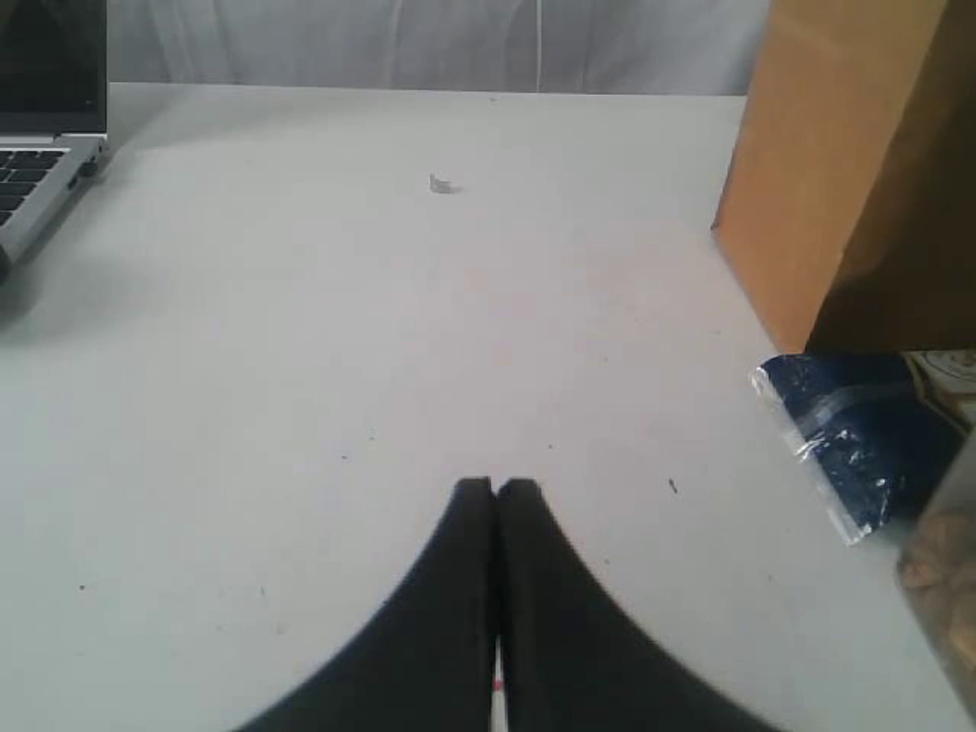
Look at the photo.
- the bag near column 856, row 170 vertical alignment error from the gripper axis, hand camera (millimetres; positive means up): 23
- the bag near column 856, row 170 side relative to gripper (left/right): right
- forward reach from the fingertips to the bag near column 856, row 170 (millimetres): 227
